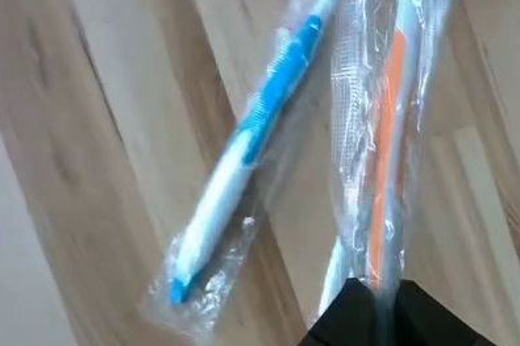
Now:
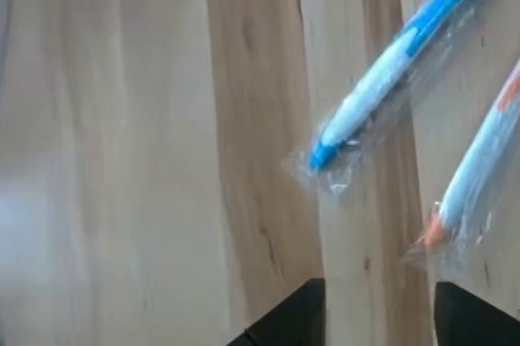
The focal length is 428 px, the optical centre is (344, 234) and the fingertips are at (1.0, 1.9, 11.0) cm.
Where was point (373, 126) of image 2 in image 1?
[230, 243]
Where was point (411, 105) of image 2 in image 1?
[266, 212]
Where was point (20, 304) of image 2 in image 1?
out of view
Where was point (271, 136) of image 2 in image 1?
[119, 277]
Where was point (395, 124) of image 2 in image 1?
[254, 236]
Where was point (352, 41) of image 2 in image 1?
[184, 154]
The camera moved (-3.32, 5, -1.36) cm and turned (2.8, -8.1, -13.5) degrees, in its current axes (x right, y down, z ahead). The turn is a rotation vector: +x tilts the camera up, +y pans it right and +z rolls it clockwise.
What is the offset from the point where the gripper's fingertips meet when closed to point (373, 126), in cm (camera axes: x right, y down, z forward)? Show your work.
Match in image 1: (230, 243)
Lens distortion: small
With the camera's turn undone = (230, 243) rotated by (-2.8, 8.1, 13.5) degrees = (291, 244)
Shift in y = 244 - 126 = 118 px
Pixels from centre = 244 - 234 = 10 px
Depth = (focal length · move down - pixels from centre · move ahead) / shift = (428 · 5 - 10 · (-1.36)) / 118 = (2140 - (-13.6)) / 118 = 2153.6 / 118 = 18.3 cm
Right of the camera = (x - centre x) · depth / focal length = (373 - 344) · 18.3 / 428 = 1.2 cm
Down from the camera = (y - centre y) · depth / focal length = (126 - 234) · 18.3 / 428 = -4.6 cm
Offset = (right, down, depth) - fingertips = (1.2, -4.6, 18.3) - (1.0, 1.9, 11.0) = (0.2, -6.5, 7.3) cm
Between the fingers? no
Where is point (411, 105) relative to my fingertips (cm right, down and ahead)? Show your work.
Match in image 1: (266, 212)
Lens distortion: small
With the camera's turn undone = (266, 212) rotated by (-2.8, 8.1, 13.5) degrees = (332, 223)
Shift in y = 223 - 105 = 118 px
Pixels from centre = 223 - 234 = -11 px
Depth = (focal length · move down - pixels from centre · move ahead) / shift = (428 · 5 - (-11) · (-1.36)) / 118 = (2140 - 14.96) / 118 = 2125.04 / 118 = 18.0 cm
Right of the camera = (x - centre x) · depth / focal length = (411 - 344) · 18.0 / 428 = 2.8 cm
Down from the camera = (y - centre y) · depth / focal length = (105 - 234) · 18.0 / 428 = -5.4 cm
Offset = (right, down, depth) - fingertips = (2.8, -5.4, 18.0) - (1.0, 1.9, 11.0) = (1.8, -7.3, 7.0) cm
Between the fingers? no
